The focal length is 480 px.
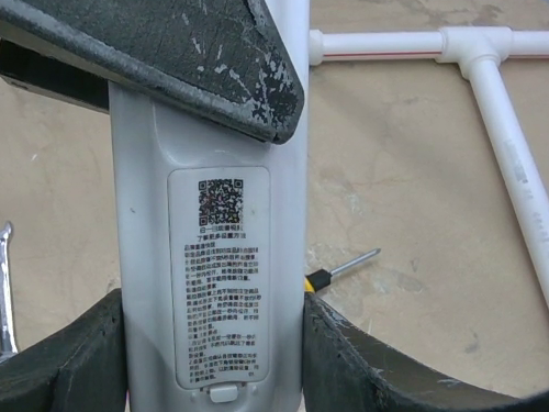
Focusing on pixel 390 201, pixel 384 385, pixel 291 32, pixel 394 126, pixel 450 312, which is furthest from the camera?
pixel 394 126

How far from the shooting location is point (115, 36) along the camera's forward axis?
0.286ft

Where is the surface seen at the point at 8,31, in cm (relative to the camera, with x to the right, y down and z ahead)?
(-4.7, -3.1, 7.9)

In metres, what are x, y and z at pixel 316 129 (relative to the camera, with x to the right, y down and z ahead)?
(0.038, -0.071, 0.450)

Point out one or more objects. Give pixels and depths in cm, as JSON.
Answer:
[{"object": "white remote control", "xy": [209, 279], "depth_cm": 11.5}]

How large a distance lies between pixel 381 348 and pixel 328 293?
276 millimetres

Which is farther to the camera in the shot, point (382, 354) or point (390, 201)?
point (390, 201)

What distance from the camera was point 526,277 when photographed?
0.39 meters

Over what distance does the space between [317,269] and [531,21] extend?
1.289 ft

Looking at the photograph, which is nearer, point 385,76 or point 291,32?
point 291,32

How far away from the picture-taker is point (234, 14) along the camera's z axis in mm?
98

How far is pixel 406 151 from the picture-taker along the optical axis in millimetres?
446

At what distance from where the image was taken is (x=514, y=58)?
50.8 centimetres

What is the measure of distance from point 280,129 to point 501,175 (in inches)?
15.37

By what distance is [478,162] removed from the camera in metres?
0.45

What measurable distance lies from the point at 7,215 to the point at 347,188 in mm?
288

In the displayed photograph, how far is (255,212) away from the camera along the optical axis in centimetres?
11.5

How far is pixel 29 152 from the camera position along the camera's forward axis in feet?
1.34
